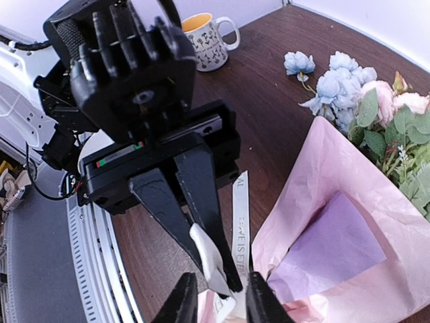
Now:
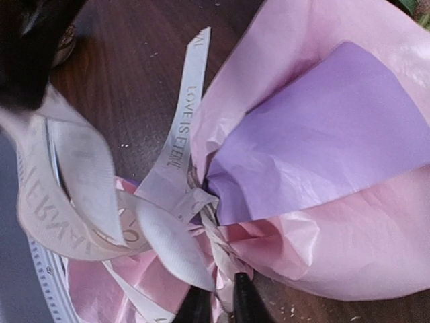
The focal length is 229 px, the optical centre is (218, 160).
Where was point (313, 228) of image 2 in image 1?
[325, 300]
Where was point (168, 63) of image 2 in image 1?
[220, 198]
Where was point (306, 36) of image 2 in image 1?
[317, 196]
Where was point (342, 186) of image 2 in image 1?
[336, 281]
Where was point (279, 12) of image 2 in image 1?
[302, 182]
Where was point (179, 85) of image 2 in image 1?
[231, 216]
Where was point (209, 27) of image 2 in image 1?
[246, 171]
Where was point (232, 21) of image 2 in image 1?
[263, 165]
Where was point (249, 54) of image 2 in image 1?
[287, 212]
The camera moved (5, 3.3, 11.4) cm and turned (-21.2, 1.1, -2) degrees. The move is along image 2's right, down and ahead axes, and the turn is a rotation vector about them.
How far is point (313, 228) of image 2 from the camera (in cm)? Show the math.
In image 1: (325, 300)
Lens distortion: too large to triangulate
Depth ≈ 8.8 cm
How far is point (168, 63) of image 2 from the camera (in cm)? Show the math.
In image 1: (220, 198)
Lens distortion: too large to triangulate
Depth ≈ 22.9 cm
